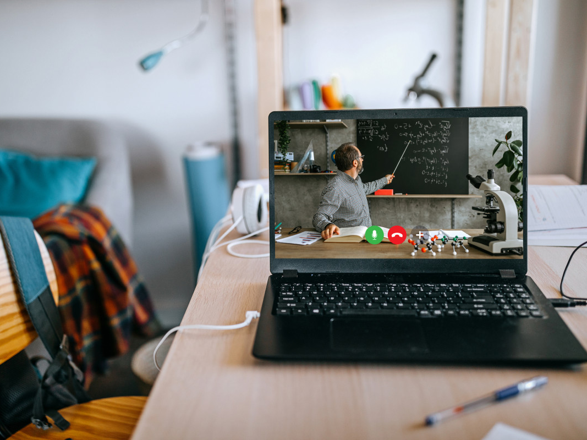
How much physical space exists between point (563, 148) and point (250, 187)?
1330 millimetres

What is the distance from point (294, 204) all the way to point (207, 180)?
1.04 m

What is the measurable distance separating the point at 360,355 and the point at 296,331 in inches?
3.2

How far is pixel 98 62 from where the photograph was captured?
6.05ft

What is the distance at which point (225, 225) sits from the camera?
101 centimetres

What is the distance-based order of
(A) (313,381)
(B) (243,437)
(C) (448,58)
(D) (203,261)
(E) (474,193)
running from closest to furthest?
(B) (243,437)
(A) (313,381)
(E) (474,193)
(D) (203,261)
(C) (448,58)

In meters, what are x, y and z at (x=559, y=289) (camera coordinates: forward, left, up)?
(0.65, -0.38, -0.10)

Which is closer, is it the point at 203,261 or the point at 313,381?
the point at 313,381

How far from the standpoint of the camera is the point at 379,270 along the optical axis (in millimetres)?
697

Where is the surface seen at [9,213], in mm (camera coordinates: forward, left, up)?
(1577, 1019, 25)

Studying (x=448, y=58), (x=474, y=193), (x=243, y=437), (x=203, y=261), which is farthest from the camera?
(x=448, y=58)

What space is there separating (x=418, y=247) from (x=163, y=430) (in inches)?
18.1

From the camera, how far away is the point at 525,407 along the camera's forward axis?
1.35 ft

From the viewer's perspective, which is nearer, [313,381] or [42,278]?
[313,381]

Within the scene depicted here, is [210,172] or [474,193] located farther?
[210,172]

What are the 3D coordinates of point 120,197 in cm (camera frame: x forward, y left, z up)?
(167, 65, 9)

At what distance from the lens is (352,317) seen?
0.55 meters

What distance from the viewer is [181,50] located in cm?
181

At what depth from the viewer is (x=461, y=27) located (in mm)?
1658

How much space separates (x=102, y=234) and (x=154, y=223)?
0.61m

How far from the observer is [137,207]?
200 cm

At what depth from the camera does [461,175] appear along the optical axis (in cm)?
69

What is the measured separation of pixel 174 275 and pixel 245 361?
167 cm
